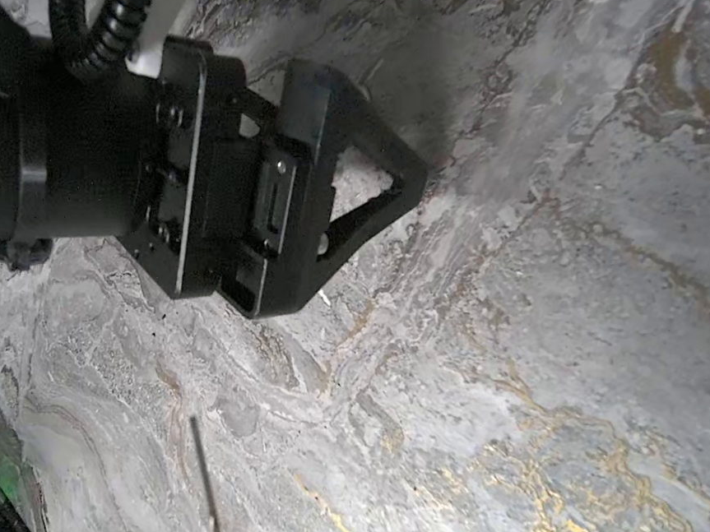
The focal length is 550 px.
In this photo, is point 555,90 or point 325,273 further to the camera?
point 555,90

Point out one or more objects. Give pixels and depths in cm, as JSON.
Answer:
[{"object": "key", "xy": [205, 480], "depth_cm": 28.3}]

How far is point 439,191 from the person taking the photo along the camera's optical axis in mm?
228

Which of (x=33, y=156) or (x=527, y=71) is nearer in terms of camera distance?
(x=33, y=156)

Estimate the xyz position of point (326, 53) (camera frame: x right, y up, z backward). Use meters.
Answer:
(-0.017, 0.094, -0.265)

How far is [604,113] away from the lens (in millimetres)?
200

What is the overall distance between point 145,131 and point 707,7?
0.548 feet

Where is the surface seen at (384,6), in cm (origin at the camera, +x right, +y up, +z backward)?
(1.0, 10.5, -25.0)

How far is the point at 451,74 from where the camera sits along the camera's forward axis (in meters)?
0.230

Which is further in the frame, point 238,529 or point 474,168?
point 238,529

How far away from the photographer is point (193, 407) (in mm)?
294

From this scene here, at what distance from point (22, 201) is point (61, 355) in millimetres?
297

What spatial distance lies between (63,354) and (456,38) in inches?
13.00

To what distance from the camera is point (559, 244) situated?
203mm

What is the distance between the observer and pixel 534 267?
0.676ft

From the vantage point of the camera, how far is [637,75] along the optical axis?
0.196m

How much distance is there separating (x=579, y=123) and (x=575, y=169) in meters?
0.014

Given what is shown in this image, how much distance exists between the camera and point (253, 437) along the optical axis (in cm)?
26.7
